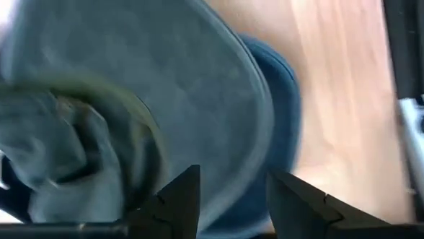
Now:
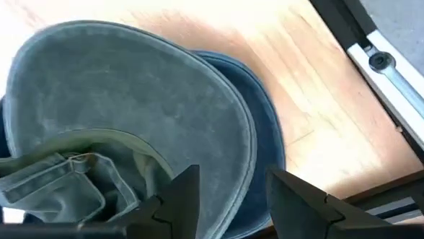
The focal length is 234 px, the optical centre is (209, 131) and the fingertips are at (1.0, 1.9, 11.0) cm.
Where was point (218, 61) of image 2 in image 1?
[262, 55]
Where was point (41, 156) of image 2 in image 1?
[32, 89]
